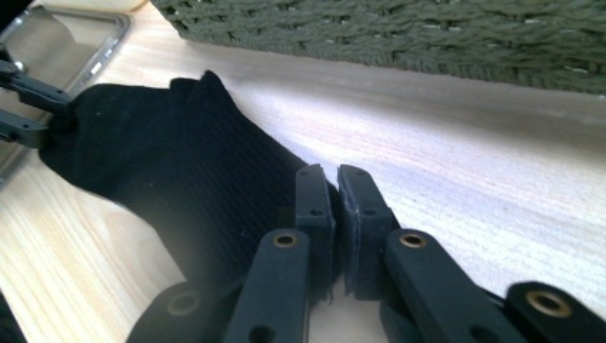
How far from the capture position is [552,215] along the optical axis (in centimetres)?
9.7

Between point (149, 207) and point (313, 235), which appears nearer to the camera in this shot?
point (313, 235)

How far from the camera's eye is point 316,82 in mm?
161

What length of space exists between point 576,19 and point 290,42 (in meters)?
0.119

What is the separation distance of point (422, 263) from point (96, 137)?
22.2cm

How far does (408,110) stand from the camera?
0.132 meters

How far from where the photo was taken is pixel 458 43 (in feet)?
0.376

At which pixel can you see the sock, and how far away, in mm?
(177, 172), 166 mm

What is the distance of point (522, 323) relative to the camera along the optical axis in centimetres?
5.2

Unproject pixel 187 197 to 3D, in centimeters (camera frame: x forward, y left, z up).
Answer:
(15.2, 5.6, -1.3)

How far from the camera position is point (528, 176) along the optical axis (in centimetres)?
10.4

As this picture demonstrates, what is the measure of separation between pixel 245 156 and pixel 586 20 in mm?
129

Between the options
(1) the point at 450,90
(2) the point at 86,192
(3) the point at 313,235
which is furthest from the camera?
(2) the point at 86,192

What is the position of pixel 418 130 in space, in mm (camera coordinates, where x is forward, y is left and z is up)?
(127, -48, 17)

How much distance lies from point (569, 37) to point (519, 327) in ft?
0.294

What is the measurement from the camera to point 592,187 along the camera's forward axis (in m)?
0.096

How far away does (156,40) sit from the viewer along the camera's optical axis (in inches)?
9.88

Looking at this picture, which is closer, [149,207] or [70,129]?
[149,207]
